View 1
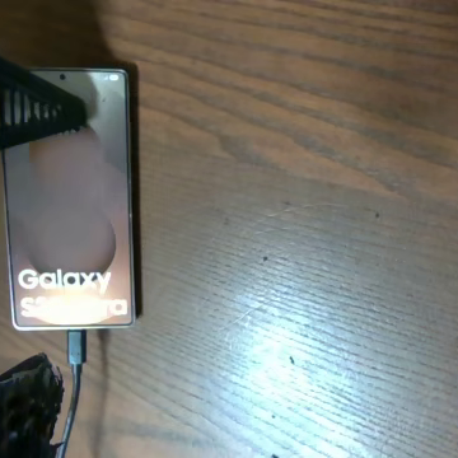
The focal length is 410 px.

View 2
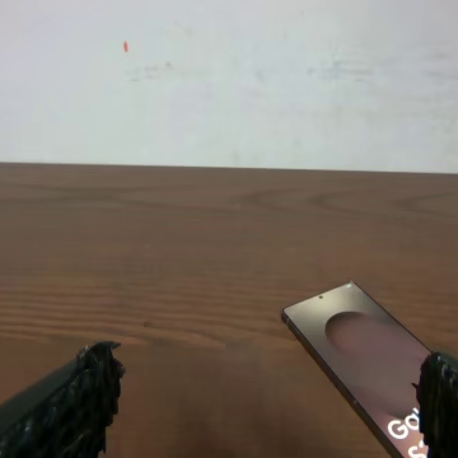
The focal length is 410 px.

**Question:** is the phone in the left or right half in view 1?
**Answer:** Left.

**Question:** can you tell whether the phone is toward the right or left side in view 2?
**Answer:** Right.

